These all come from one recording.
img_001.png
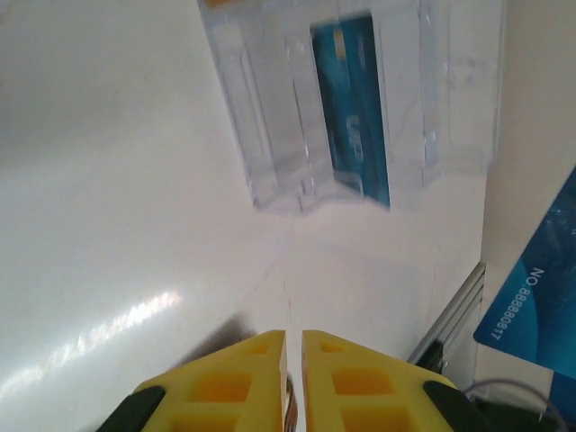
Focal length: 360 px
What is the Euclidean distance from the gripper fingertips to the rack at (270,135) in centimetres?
13.6cm
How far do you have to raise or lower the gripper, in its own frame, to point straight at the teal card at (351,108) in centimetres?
up 4.4cm
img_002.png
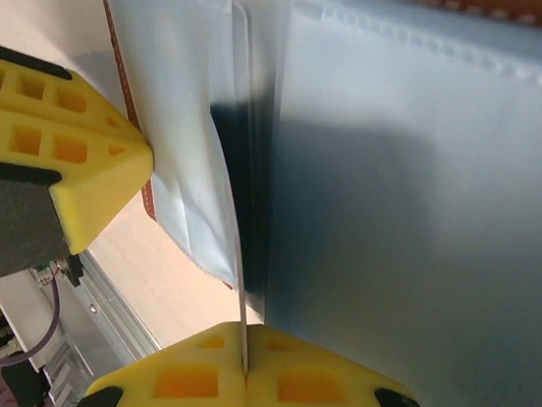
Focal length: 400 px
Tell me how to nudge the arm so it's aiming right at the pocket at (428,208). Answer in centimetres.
right 3.3cm; up 3.8cm
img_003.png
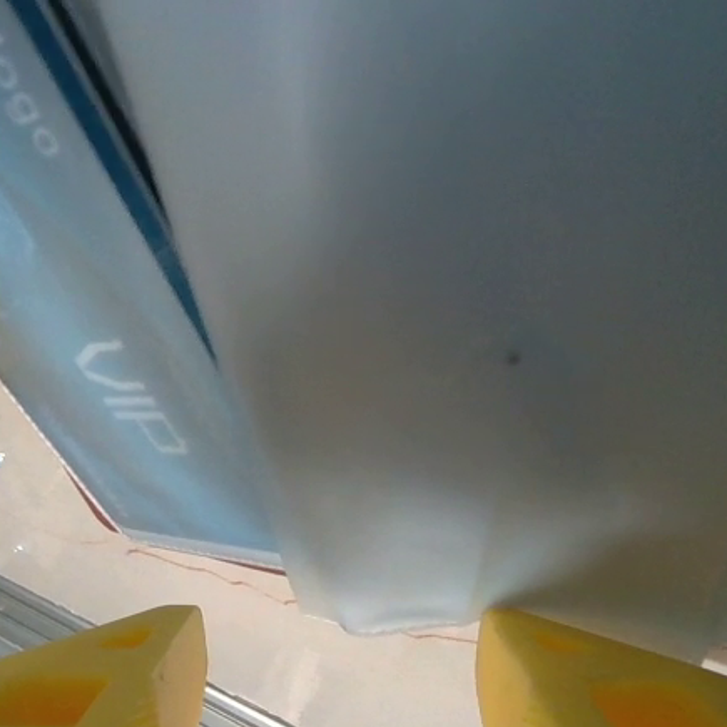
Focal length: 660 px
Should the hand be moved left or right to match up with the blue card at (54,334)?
left
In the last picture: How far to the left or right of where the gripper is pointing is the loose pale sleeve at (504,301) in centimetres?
right 1.5cm
